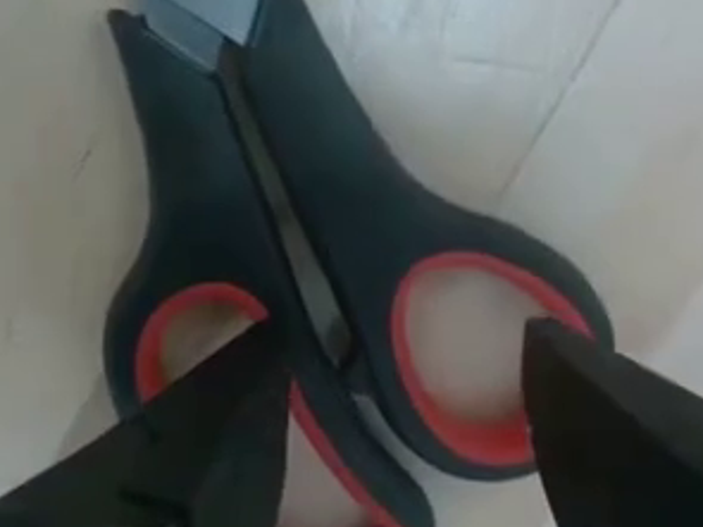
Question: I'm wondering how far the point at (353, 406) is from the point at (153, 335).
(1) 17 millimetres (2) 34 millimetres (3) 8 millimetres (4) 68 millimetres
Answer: 2

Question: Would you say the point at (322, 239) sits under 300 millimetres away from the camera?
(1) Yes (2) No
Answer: 1

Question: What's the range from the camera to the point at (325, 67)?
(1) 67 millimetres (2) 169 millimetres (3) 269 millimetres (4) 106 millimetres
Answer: 4

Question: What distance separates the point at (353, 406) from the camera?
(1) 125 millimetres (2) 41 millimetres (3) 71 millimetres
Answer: 1

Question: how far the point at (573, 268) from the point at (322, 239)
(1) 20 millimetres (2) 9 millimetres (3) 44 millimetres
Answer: 3

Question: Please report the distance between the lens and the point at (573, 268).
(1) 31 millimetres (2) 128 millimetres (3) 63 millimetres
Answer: 2

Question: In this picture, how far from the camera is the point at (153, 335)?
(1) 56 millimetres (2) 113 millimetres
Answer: 2

